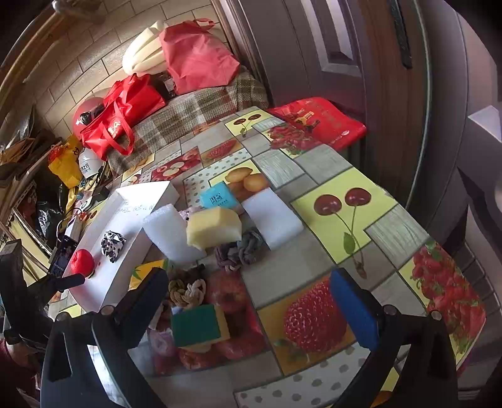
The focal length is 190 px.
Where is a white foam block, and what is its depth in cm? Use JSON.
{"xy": [272, 217], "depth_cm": 25.2}
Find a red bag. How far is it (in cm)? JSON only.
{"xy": [199, 61], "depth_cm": 52.3}
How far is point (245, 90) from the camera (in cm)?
62.4
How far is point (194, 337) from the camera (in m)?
0.17
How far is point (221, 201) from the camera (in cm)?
29.4
